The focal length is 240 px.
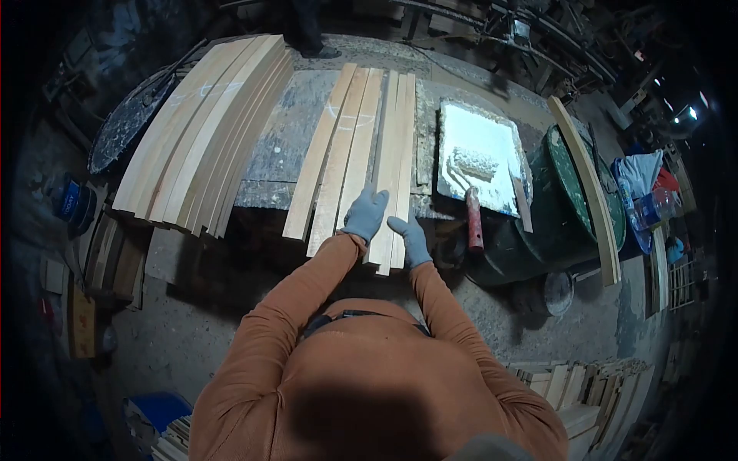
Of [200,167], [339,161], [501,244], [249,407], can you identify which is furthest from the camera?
[501,244]

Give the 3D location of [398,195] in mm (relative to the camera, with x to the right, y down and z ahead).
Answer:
(51, -78, 499)

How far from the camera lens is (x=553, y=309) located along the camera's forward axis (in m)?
1.004

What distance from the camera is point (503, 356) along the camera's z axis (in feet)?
4.236

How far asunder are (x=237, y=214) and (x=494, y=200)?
3.587ft

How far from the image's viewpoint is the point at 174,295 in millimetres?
1155

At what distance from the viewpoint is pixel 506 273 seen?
1.069 m

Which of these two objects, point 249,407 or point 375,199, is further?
point 375,199

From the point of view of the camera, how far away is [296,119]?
1.976ft

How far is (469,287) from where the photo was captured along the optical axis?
139.3 cm

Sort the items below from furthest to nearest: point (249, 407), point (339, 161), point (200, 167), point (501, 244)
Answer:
1. point (501, 244)
2. point (339, 161)
3. point (200, 167)
4. point (249, 407)

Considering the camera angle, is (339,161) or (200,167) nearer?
(200,167)

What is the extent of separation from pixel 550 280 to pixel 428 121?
110.7 cm

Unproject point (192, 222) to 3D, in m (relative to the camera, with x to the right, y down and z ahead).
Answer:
(-0.343, -0.018, 0.346)

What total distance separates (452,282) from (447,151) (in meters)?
1.016

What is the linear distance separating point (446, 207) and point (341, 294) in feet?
2.929

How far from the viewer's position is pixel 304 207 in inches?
19.26

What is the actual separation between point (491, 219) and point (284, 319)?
0.540m

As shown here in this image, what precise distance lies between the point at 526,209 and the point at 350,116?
1.726 ft

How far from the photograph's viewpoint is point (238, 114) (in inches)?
16.96

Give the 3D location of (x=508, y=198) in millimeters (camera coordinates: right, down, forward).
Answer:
(351, -88, 543)

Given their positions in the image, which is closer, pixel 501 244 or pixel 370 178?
pixel 370 178

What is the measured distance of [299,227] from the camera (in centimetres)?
47.4
